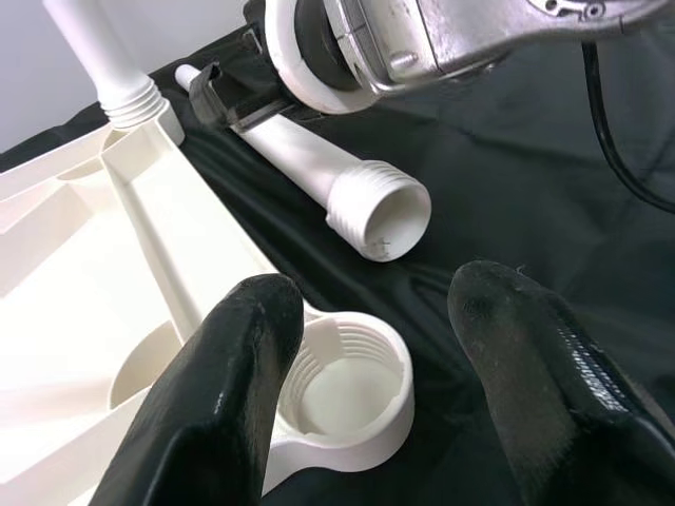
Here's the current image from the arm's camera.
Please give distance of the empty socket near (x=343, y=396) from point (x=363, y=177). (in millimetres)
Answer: 104mm
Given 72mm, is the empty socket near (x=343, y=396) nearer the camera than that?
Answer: no
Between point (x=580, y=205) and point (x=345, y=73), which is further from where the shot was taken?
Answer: point (x=580, y=205)
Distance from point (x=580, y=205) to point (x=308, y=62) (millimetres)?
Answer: 162mm
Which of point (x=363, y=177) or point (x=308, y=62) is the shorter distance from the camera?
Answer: point (x=308, y=62)
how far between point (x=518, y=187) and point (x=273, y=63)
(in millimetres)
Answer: 157mm
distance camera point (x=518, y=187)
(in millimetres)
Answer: 251mm
